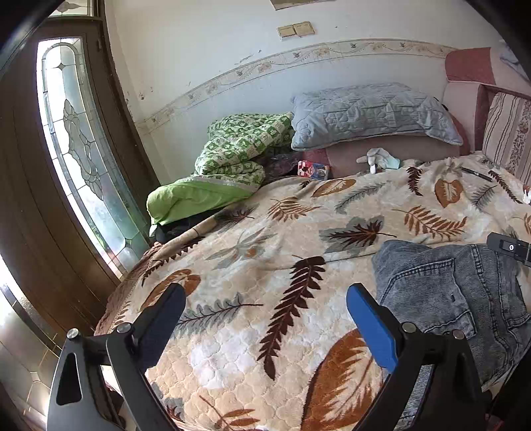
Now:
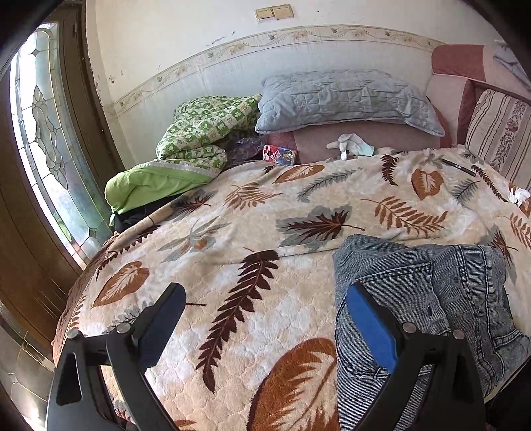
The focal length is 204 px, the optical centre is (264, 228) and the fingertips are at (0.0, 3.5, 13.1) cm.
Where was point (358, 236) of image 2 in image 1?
[393, 241]
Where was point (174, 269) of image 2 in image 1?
[228, 275]
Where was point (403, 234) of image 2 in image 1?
[429, 239]
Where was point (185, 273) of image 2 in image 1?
[240, 278]
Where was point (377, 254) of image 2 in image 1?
[409, 254]
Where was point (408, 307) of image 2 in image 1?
[436, 295]
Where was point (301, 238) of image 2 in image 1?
[343, 245]
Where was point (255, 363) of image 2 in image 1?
[312, 351]
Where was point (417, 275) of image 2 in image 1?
[442, 269]
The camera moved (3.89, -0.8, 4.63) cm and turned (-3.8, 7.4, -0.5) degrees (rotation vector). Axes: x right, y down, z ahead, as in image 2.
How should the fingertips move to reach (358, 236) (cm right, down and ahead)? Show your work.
In image 1: (393, 241)
Lens distortion: too large to triangulate
Depth ≈ 24.6 cm
Right of the camera ≈ 12.2 cm
Down from the camera ≈ 1.1 cm
From the fingertips = (right, down, depth) - fingertips = (12.2, 1.1, 24.6) - (0.0, 3.5, 13.1) = (12.2, -2.4, 11.5) cm
Would the fingertips close on that exact spot? no
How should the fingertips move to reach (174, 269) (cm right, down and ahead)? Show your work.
In image 1: (228, 275)
Lens distortion: too large to triangulate
Depth ≈ 32.8 cm
Right of the camera ≈ -15.8 cm
Down from the camera ≈ 7.2 cm
From the fingertips = (right, down, depth) - fingertips = (-15.8, 7.2, 32.8) - (0.0, 3.5, 13.1) = (-15.8, 3.7, 19.7) cm
Would the fingertips close on that exact spot? no
